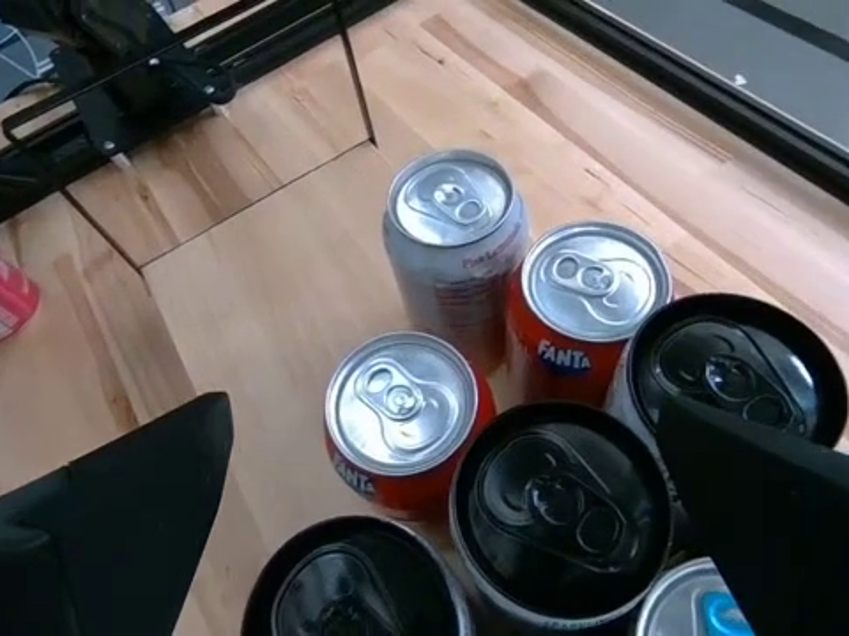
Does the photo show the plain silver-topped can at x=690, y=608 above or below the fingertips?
Below
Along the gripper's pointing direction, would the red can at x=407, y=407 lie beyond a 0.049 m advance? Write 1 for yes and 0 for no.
1
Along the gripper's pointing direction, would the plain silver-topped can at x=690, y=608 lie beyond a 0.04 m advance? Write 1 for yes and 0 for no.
0
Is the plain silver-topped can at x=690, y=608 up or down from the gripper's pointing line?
Down
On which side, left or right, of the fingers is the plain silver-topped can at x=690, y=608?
Right
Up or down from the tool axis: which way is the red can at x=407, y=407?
Down
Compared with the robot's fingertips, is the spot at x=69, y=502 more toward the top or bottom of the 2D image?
Bottom
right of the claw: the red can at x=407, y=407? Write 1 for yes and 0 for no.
0
